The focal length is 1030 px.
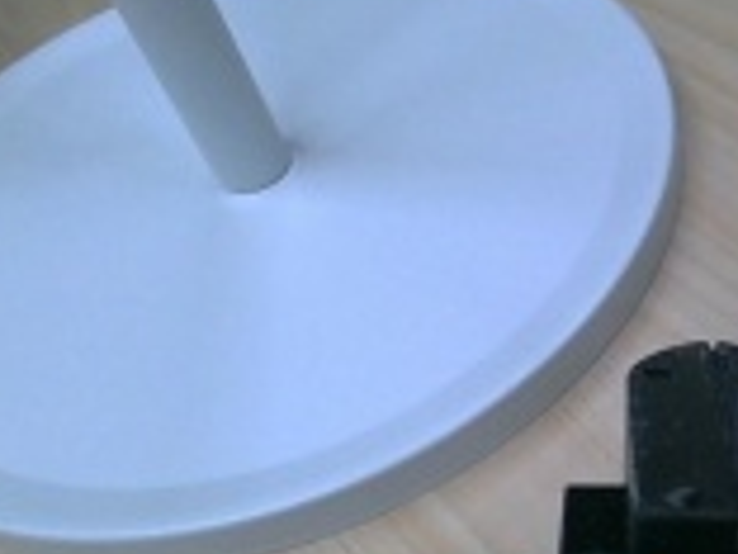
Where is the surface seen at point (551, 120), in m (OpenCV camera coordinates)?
(0.045, -0.038, 0.251)

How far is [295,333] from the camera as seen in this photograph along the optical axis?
229 millimetres

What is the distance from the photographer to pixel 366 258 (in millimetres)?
238

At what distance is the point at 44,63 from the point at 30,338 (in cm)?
11.2

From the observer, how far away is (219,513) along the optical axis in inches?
7.89

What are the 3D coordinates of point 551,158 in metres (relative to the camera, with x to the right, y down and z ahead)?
(0.043, -0.028, 0.241)

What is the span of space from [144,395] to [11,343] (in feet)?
0.134

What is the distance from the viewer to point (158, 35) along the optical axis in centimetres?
23.7

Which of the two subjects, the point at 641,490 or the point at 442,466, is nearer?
the point at 641,490

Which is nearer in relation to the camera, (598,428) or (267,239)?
(598,428)

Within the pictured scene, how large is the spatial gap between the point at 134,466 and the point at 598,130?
0.413 ft

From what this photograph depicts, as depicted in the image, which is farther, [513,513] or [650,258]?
[650,258]

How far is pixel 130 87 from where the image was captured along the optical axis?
0.313m

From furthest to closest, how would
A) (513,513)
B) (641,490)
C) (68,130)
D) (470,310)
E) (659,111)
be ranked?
(68,130) → (659,111) → (470,310) → (513,513) → (641,490)

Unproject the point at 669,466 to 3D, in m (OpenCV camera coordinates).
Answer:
(0.024, 0.015, 0.079)

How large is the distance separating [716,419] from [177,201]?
20.3 cm

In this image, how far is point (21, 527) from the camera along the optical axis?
0.213 meters

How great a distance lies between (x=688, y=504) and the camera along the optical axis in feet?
0.243

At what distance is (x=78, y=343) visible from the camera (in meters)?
0.247

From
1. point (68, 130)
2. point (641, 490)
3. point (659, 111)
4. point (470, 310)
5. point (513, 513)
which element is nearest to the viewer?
point (641, 490)

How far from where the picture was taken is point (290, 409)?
0.703 feet

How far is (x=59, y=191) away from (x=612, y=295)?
0.496 ft
